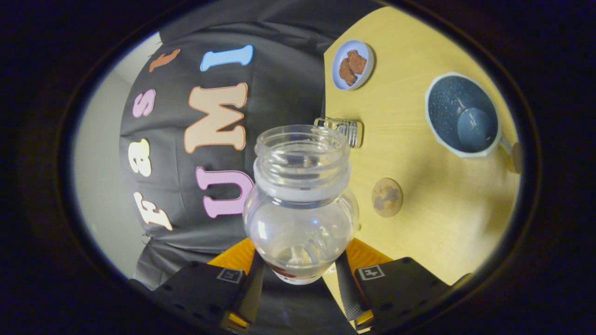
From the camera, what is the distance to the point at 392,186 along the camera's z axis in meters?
0.27

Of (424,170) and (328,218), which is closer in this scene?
(328,218)

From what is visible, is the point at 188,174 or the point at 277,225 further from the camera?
the point at 188,174

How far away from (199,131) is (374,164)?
27.51 inches

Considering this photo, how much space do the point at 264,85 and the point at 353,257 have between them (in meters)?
0.73

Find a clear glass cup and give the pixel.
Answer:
[301,214]

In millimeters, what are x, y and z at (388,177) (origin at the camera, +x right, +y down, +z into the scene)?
(180, 8, 281)

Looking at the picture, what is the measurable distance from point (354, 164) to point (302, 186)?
0.36 metres

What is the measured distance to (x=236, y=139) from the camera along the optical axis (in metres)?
0.61

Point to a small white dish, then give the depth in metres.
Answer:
(352, 64), 0.295 metres

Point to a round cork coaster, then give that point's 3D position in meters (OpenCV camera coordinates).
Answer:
(387,197), at (0.179, 0.058, 0.281)

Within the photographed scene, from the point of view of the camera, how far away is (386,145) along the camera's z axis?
28.3cm

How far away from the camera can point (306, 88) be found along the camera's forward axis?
0.59 meters

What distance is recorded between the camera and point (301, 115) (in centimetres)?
63.0

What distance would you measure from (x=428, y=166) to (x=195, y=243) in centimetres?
118.1

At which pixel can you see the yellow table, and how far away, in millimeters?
(419,139), 201 millimeters

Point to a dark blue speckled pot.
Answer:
[462, 115]

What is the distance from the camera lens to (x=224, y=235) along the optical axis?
0.73m

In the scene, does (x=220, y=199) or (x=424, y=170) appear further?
(x=220, y=199)

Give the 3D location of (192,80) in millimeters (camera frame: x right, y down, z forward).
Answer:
(-556, -540, 469)

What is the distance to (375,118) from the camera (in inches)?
11.89

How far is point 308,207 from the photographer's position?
72 mm
